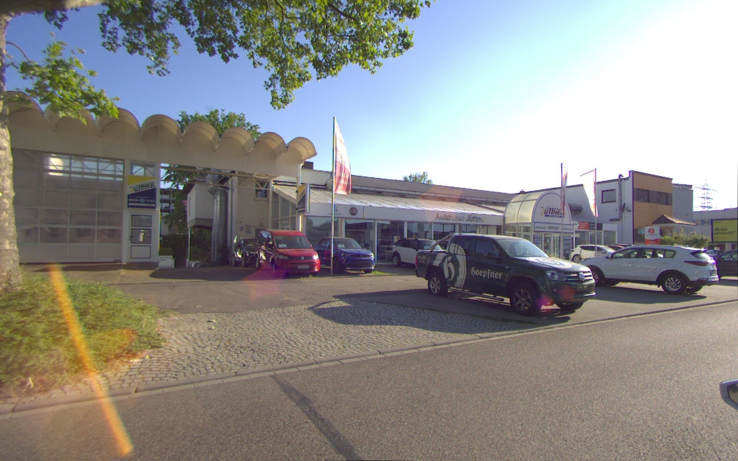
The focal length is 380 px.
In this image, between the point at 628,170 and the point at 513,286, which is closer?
the point at 513,286

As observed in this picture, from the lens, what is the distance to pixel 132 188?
16042 millimetres

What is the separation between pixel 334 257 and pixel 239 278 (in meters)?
4.58

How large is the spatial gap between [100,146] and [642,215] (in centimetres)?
4583

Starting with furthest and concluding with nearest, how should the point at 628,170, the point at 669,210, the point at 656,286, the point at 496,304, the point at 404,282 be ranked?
the point at 669,210 → the point at 628,170 → the point at 656,286 → the point at 404,282 → the point at 496,304

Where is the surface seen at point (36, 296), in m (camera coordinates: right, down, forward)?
(-4.18, 0.76, 4.72)

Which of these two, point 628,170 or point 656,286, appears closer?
point 656,286

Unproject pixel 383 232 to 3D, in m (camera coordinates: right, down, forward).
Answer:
(0.90, -0.02, 30.61)

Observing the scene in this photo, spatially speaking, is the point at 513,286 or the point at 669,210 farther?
the point at 669,210

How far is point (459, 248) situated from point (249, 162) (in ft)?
40.2

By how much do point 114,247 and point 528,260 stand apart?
53.2ft

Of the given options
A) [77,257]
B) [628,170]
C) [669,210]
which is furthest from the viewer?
[669,210]

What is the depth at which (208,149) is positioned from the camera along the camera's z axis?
17.7 m

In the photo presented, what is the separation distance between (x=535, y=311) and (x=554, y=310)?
53 centimetres

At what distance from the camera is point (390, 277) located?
14255mm

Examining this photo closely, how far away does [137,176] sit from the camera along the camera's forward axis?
634 inches

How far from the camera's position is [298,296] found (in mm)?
9674

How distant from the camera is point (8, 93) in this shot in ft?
18.2

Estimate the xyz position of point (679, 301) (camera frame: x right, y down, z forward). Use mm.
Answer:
(8646, 1845, 10622)

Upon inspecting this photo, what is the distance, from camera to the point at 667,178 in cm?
4196

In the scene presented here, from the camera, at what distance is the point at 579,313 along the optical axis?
867 cm

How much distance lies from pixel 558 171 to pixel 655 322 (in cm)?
1824

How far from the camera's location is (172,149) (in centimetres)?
1693
